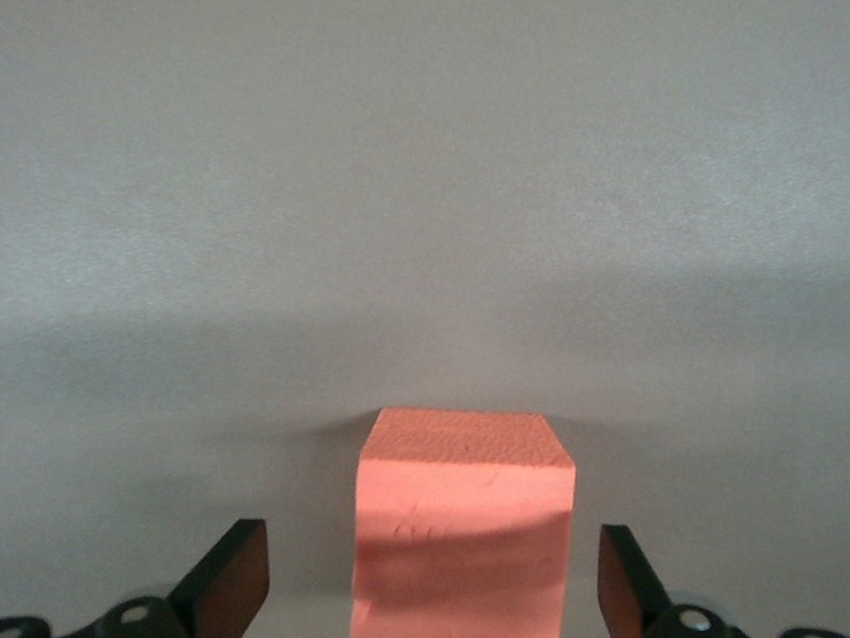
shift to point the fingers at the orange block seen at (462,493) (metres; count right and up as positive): (0.009, 0.023)
